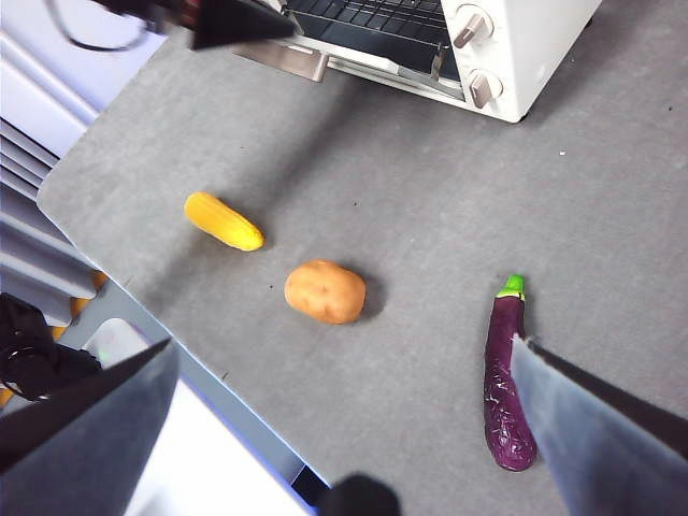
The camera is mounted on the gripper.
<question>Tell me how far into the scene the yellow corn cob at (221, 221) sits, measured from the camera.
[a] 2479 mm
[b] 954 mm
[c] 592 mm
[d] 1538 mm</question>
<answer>c</answer>
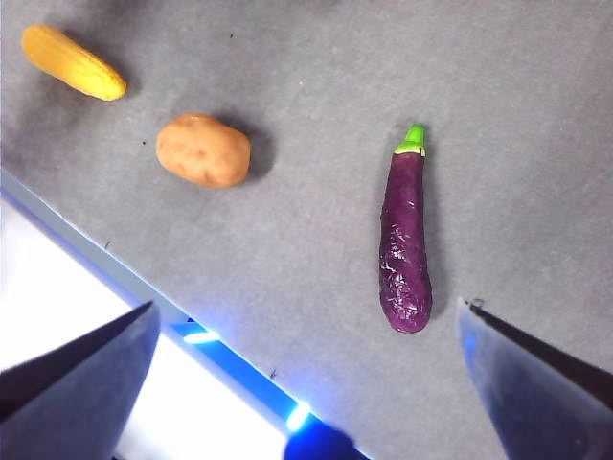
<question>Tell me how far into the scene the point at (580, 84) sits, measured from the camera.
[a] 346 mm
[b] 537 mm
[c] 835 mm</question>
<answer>a</answer>
